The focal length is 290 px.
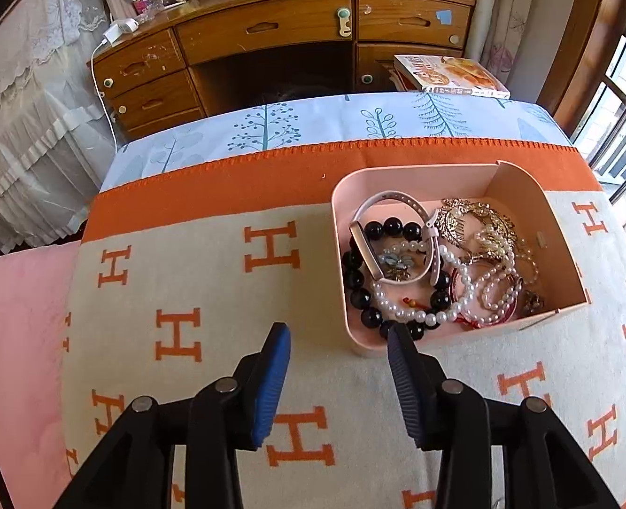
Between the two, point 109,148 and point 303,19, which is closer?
point 303,19

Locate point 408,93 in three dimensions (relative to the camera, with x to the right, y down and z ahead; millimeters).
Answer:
(121, -213, 323)

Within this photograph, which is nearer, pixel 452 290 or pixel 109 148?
pixel 452 290

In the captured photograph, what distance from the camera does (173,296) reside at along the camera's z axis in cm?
22.5

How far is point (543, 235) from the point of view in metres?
0.180

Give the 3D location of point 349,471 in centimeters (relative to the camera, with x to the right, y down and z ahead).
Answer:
(2.1, 14.5, 15.3)

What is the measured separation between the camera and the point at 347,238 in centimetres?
22.1

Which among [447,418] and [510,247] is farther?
[510,247]

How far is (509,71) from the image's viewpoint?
602 mm

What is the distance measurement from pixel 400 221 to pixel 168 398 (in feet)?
0.759

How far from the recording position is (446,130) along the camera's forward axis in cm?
28.2

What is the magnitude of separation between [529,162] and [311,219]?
0.260m

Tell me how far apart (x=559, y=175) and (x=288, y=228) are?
31.8 centimetres

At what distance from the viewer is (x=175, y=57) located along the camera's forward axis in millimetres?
634

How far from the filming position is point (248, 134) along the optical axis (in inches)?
12.22

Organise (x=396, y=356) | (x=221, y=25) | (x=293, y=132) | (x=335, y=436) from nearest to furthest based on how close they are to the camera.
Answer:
1. (x=396, y=356)
2. (x=335, y=436)
3. (x=293, y=132)
4. (x=221, y=25)

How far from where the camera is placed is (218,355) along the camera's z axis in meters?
0.199

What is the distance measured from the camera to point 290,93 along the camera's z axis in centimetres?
102.9

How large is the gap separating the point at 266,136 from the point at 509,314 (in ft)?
0.966

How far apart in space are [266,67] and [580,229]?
1125 millimetres

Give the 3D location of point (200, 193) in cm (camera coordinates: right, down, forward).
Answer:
(-11.4, -6.1, 27.2)

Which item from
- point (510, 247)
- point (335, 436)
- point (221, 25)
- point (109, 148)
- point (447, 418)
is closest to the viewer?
point (447, 418)

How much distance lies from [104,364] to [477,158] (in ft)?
1.392
